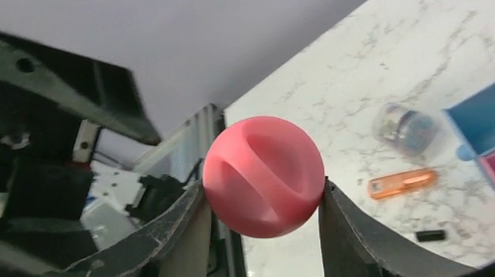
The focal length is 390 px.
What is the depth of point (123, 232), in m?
0.820
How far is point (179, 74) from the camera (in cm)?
84.1
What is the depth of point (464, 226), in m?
0.423
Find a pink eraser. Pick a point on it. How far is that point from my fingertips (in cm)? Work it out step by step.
Where the fingertips would meet: pixel (266, 190), depth ≈ 14.9 cm
Pink eraser: pixel (263, 172), depth ≈ 12.0 cm
Forward = object depth - fingertip depth = 12.0 - 14.9 = -2.9 cm
Right of the fingertips ≈ 0.0 cm
Down from the fingertips ≈ -1.0 cm
Straight-line distance = √(forward² + right² + down²) = √((-2.9)² + 0.0² + (-1.0)²) = 3.1 cm
